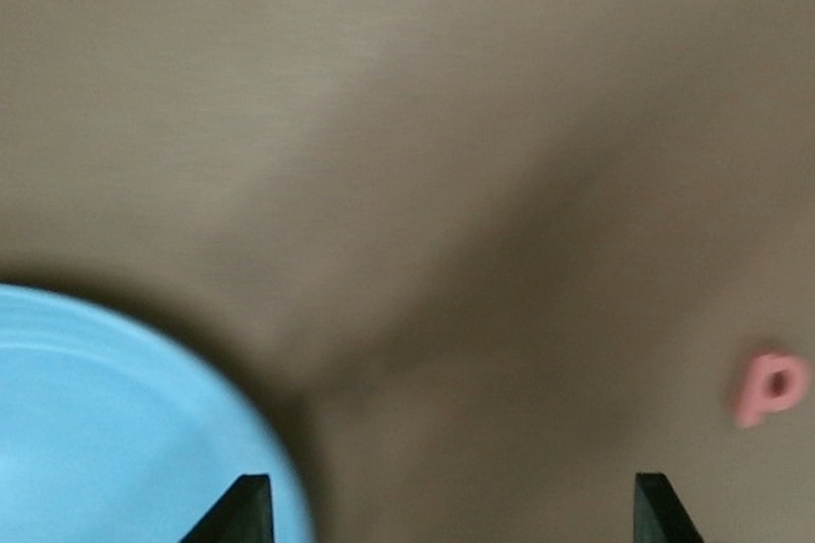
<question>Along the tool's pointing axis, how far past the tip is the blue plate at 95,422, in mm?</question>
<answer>45 mm more.</answer>
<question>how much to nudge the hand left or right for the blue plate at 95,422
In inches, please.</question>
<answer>Roughly 5 in left.</answer>
